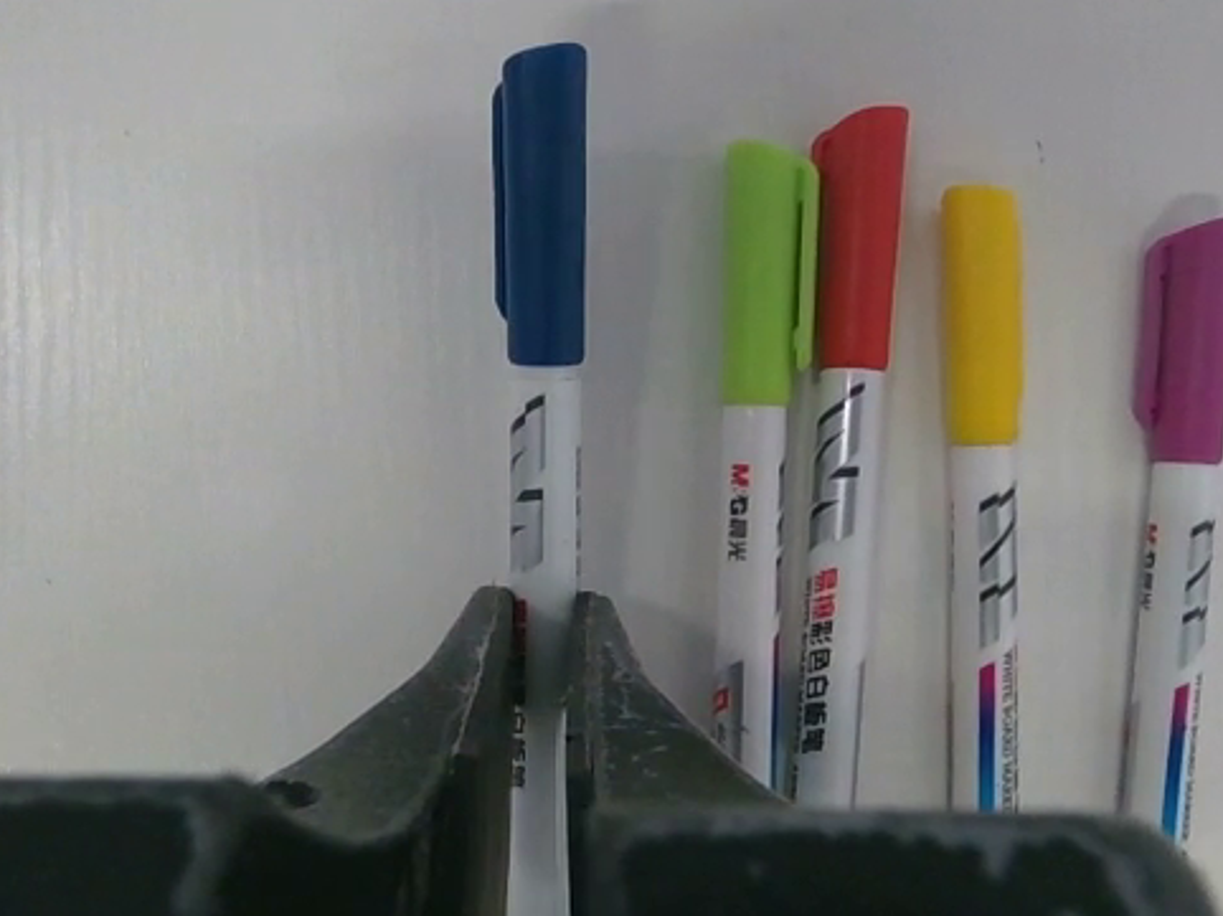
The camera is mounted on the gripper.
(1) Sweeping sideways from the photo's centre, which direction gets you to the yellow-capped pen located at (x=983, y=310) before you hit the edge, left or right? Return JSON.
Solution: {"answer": "right"}
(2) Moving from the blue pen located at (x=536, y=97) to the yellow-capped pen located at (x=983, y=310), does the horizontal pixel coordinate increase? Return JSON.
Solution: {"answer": "yes"}
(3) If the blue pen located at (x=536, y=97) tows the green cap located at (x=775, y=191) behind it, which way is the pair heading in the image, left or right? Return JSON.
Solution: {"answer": "left"}
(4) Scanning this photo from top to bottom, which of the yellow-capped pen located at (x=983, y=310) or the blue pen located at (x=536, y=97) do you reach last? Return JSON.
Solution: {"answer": "the yellow-capped pen"}
